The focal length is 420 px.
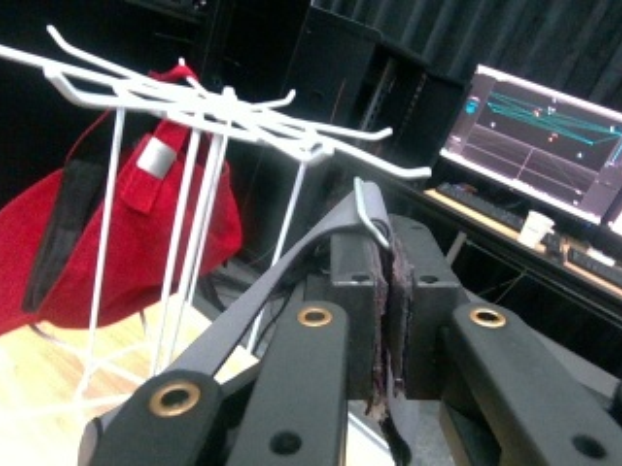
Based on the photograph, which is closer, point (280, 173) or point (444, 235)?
point (280, 173)

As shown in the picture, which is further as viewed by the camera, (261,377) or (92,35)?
(92,35)

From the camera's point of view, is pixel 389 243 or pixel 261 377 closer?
pixel 261 377

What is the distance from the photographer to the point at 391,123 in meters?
1.975

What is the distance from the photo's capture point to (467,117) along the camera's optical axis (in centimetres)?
150.8

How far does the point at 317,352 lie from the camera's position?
0.063 metres

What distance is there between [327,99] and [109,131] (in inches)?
51.82

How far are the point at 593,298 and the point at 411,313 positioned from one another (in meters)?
1.077

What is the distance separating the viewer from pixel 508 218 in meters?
1.374

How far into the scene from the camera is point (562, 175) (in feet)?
4.523

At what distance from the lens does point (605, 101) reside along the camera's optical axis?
1.607m

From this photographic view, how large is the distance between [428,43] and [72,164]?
183.4cm

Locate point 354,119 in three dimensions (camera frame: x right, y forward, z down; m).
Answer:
(0.196, 1.858, -0.502)

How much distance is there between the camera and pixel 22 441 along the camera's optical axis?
432 mm

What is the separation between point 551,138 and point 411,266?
155.8cm

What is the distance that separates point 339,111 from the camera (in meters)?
1.582

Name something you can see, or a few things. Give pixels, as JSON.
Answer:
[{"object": "grey strap", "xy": [255, 294]}]

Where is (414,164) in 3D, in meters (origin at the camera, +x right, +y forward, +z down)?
(0.484, 1.935, -0.320)
